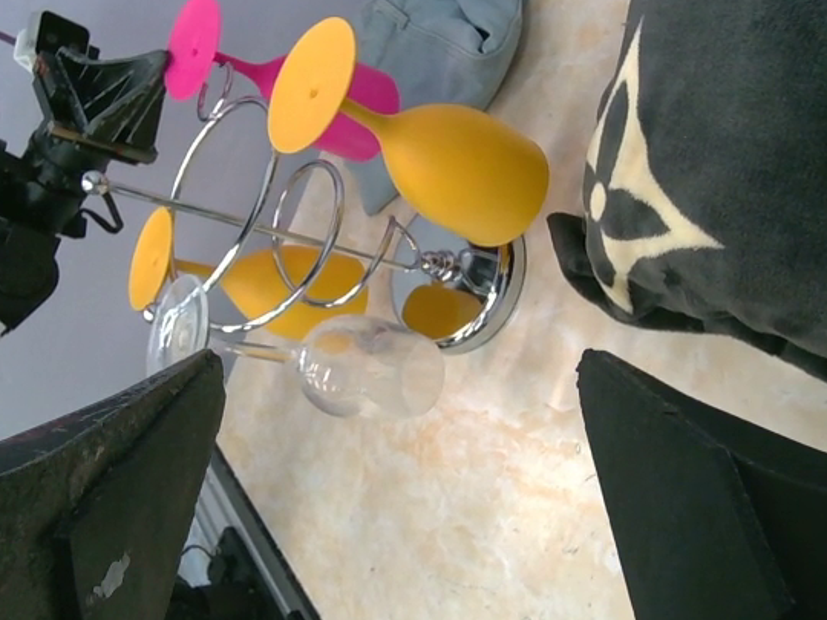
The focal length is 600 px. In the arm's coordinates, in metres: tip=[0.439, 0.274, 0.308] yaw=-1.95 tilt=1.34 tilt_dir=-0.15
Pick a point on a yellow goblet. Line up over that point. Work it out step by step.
Yellow goblet: at (472, 175)
Spot straight below the gripper: (754, 448)
Offset right in the image ≈ -0.090 m
Offset up in the image ≈ 0.156 m
Image right, in the arm's axes = (cos(yaw), sin(yaw)) = (cos(-1.95), sin(-1.95)) = (-0.370, -0.929)
Image up, in the arm's axes = (-sin(yaw), cos(yaw)) = (0.929, -0.370)
Move = offset right × image right + offset up × image up = -0.090 × (-0.370, -0.929) + 0.156 × (0.929, -0.370) = (0.178, 0.026) m
Target = tip + move = (0.439, 0.274) + (0.178, 0.026) = (0.617, 0.300) m
Length of the move = √(0.178² + 0.026²) = 0.180 m
Lined up before the move (within 0.02 m)? 0.180 ≥ 0.02, so no
